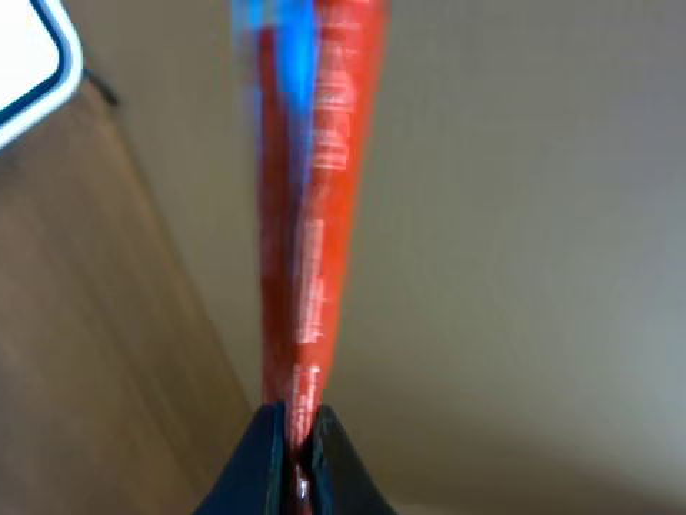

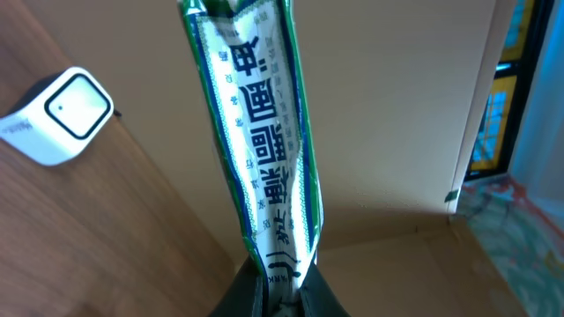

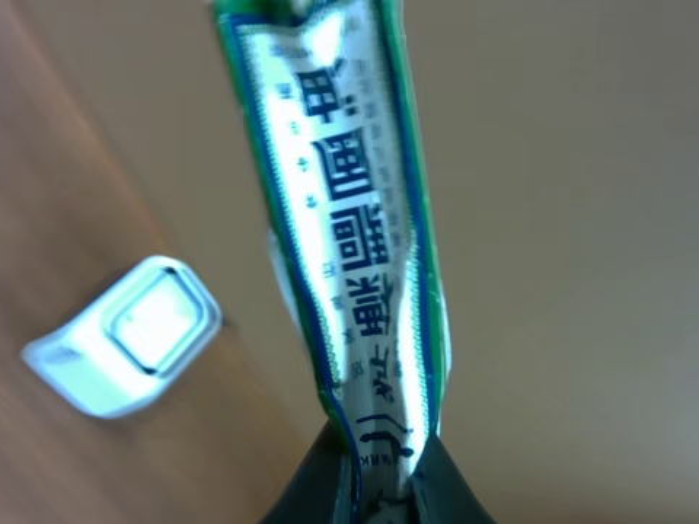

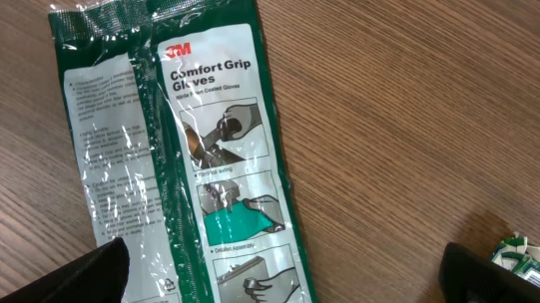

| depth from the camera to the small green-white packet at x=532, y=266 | 0.171 meters |
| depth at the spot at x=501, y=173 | 0.200 meters |
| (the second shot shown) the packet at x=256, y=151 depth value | 0.072 meters |
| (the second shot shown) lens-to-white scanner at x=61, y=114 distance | 0.389 meters |
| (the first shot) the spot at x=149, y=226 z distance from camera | 0.396 meters |
